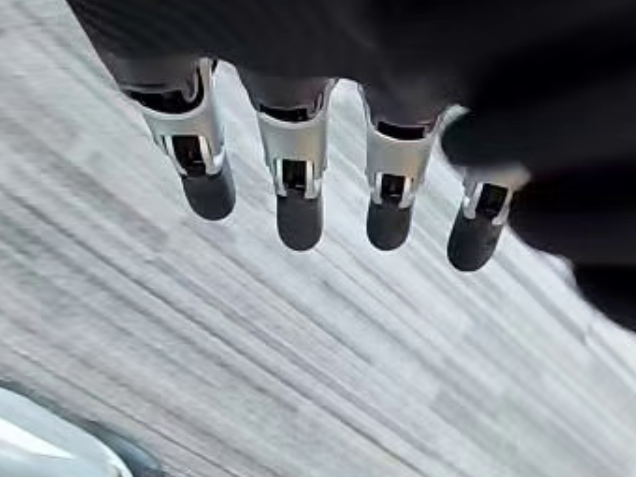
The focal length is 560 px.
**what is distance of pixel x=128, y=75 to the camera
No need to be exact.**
11 centimeters

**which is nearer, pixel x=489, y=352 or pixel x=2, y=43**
pixel x=2, y=43

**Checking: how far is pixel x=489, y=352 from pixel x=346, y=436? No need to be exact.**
25 centimeters

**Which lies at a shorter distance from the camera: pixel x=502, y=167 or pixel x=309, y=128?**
pixel x=502, y=167

